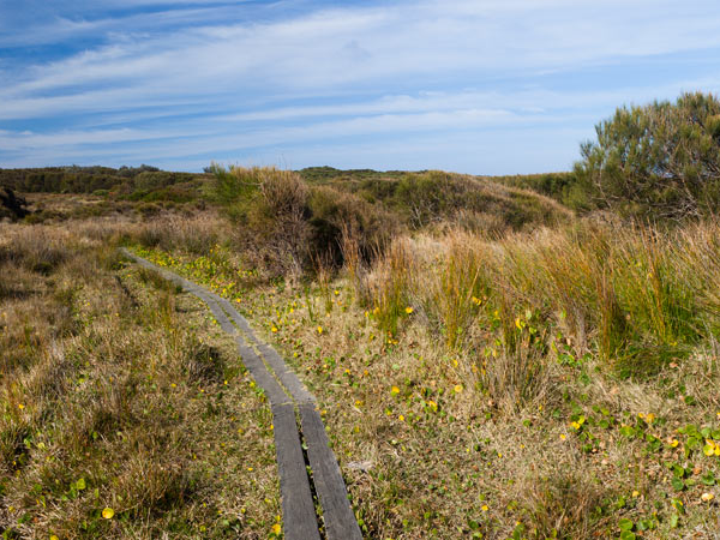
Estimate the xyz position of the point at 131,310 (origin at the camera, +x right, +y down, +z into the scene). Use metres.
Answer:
(-3.43, 0.61, 6.72)

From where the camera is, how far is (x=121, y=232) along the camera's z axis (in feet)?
53.7

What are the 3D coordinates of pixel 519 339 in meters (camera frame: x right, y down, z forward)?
(1.36, 0.59, 3.74)

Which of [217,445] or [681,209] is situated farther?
[681,209]

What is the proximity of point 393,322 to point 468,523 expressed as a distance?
2500mm

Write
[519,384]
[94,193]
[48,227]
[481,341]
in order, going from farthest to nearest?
1. [94,193]
2. [48,227]
3. [481,341]
4. [519,384]

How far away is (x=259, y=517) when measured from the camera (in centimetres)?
270

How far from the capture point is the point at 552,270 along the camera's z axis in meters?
4.13

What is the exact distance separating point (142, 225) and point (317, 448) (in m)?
16.4

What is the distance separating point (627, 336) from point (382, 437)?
2155 millimetres

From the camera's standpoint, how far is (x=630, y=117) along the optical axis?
1035 centimetres

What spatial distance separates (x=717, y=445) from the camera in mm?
2451

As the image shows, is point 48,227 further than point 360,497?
Yes

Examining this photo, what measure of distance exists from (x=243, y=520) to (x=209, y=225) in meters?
11.6

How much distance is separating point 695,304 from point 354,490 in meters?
3.10

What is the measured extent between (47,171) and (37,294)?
5518cm

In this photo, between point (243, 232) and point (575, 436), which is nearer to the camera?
point (575, 436)

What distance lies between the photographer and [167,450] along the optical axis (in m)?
3.29

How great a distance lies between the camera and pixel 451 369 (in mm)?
3882

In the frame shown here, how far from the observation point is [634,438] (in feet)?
9.30

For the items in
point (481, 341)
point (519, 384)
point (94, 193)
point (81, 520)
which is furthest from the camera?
point (94, 193)

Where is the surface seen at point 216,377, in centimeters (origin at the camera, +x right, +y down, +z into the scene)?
(-146, 110, 454)

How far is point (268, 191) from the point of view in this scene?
8.50 meters
